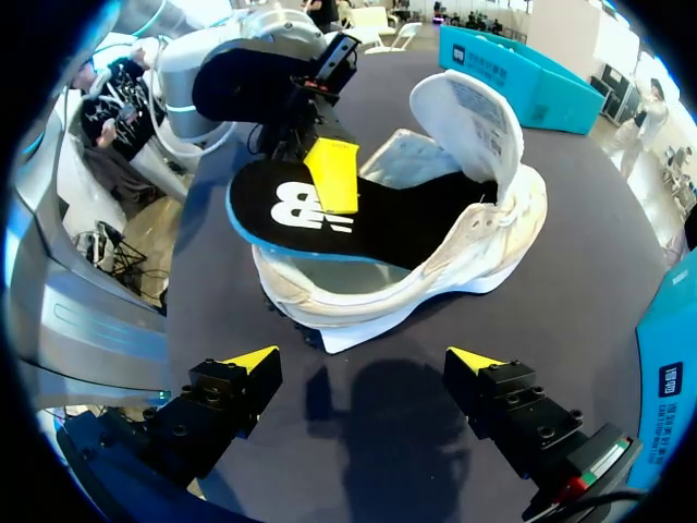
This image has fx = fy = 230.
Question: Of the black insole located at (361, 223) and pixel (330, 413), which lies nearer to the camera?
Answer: black insole located at (361, 223)

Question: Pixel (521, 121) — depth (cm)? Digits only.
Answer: 29.3

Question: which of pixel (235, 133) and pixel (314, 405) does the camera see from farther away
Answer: pixel (235, 133)

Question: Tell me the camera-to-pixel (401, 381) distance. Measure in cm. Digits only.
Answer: 17.7

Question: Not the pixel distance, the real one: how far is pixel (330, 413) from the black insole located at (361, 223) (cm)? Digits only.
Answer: 16.3

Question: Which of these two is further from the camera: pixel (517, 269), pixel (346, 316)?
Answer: pixel (517, 269)

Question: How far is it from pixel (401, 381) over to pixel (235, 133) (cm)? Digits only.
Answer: 53.1

